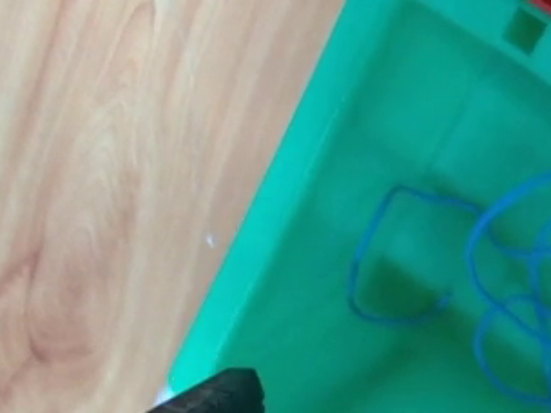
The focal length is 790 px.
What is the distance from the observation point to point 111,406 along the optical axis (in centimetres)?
32.7

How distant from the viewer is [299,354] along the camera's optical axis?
0.682 feet

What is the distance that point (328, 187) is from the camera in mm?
180

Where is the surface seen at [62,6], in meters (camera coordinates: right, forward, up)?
(-0.070, 0.304, 0.067)

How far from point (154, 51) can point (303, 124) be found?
13.0cm

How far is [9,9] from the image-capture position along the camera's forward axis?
317mm

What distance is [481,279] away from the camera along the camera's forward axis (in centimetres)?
23.2

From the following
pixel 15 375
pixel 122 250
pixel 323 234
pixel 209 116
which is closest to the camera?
pixel 323 234

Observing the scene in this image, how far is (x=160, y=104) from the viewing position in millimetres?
289

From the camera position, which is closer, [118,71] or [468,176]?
[468,176]

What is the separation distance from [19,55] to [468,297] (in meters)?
0.187

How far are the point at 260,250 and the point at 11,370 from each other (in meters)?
0.209

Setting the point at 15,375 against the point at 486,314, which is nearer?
the point at 486,314

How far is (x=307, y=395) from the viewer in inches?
7.89

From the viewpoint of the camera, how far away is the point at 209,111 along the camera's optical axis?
27.9 centimetres

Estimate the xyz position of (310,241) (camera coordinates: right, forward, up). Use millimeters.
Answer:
(9, 191, -8)

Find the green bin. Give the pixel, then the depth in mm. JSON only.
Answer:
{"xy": [310, 218], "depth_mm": 182}

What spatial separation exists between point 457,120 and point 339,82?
0.247 ft
